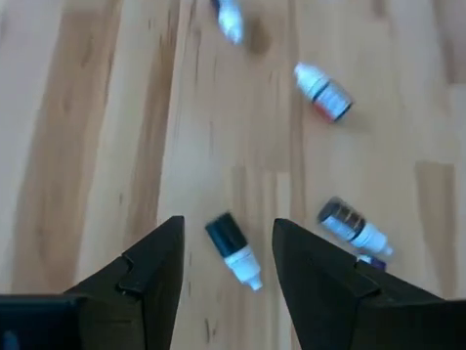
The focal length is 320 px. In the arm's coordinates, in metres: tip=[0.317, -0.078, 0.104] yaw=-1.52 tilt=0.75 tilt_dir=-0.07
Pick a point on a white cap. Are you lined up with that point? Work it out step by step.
White cap: pixel (255, 283)
Where the gripper would land if lowered vertically: (206, 268)
Error right in the image ≈ 0.031 m
Error up in the image ≈ -0.009 m
Image right, in the arm's axes = (cos(yaw), sin(yaw)) = (cos(-1.52), sin(-1.52)) = (0.051, -0.999)
Image up, in the arm's axes = (-sin(yaw), cos(yaw)) = (0.999, 0.051)
Move = error right × image right + error up × image up = 0.031 × (0.051, -0.999) + (-0.009) × (0.999, 0.051) = (-0.007, -0.031) m
Goal = tip + move = (0.317, -0.078) + (-0.007, -0.031) = (0.310, -0.109) m
Distance to move = √((-0.007)² + (-0.031)²) = 0.032 m
Lined up (within 0.02 m)? 0.032 ≥ 0.02, so no
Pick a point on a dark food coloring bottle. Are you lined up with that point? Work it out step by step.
Dark food coloring bottle: pixel (339, 218)
Where the gripper would land if lowered vertically: (206, 268)
Error right in the image ≈ 0.083 m
Error up in the image ≈ 0.029 m
Image right, in the arm's axes = (cos(yaw), sin(yaw)) = (cos(-1.52), sin(-1.52)) = (0.051, -0.999)
Image up, in the arm's axes = (-sin(yaw), cos(yaw)) = (0.999, 0.051)
Move = error right × image right + error up × image up = 0.083 × (0.051, -0.999) + 0.029 × (0.999, 0.051) = (0.033, -0.081) m
Goal = tip + move = (0.317, -0.078) + (0.033, -0.081) = (0.350, -0.159) m
Distance to move = √(0.033² + (-0.081)²) = 0.087 m
Lined up (within 0.02 m)? 0.087 ≥ 0.02, so no
